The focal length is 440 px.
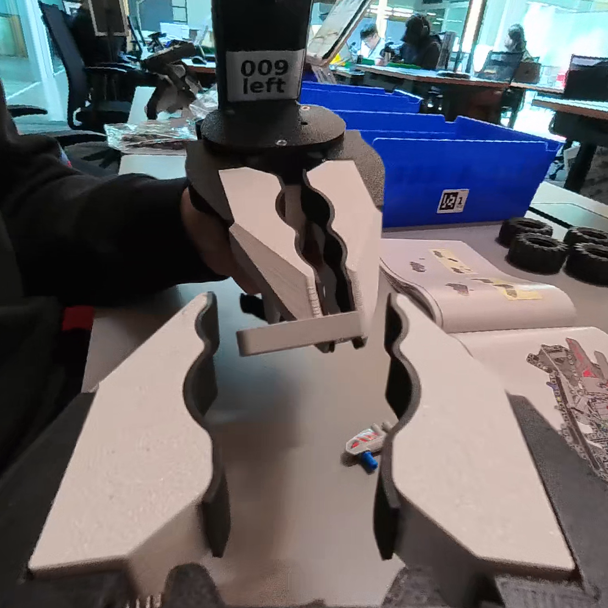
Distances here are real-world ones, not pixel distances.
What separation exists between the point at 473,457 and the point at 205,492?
4.6cm

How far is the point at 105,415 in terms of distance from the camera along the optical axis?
0.274 feet

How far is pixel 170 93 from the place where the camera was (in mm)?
1085

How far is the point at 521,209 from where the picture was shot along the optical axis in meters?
0.620

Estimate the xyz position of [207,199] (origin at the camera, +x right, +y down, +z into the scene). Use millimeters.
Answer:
(-40, -42, 187)

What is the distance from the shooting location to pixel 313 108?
24.8 cm

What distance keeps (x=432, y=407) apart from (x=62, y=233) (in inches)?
12.57

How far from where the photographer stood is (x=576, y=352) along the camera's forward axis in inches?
12.43

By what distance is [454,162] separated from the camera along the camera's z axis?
1.730 ft

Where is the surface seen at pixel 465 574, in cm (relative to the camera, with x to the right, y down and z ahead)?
(2.3, 3.9, 6.1)

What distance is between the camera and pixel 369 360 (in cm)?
30.5

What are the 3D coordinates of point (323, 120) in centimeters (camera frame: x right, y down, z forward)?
(1.0, -9.4, 23.7)

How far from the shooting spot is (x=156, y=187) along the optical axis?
0.323 meters

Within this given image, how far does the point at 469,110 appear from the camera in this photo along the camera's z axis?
373.7 centimetres
